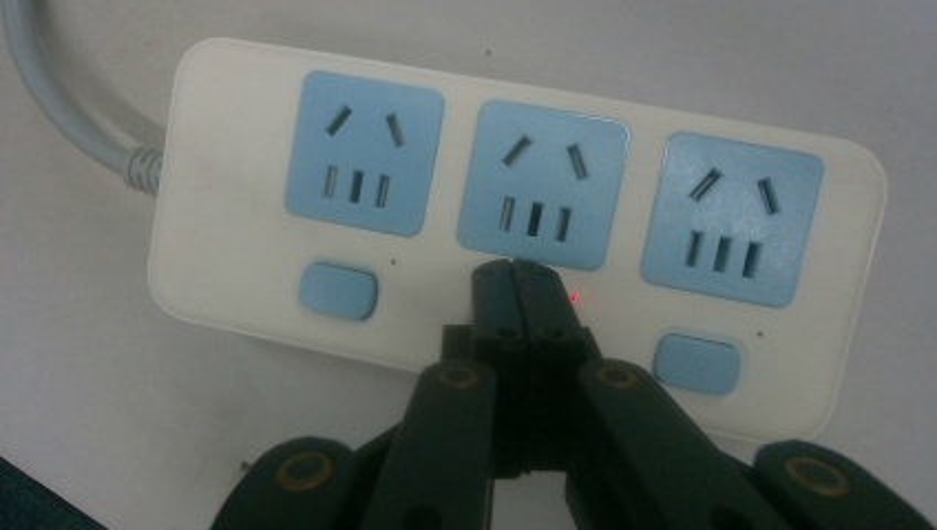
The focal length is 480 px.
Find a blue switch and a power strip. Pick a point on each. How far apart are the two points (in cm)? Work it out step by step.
Blue switch: pixel (337, 288), depth: about 11.2 cm
Power strip: pixel (365, 173), depth: about 11.1 cm
Difference across the image: about 2.7 cm
Depth difference = 11.2 - 11.1 = 0.1 cm
Distance = sqrt(difference across the image^2 + depth difference^2) = sqrt(2.7^2 + 0.1^2) = 2.7 cm
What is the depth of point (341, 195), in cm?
11.1
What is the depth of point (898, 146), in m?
0.13
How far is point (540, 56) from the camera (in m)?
0.14
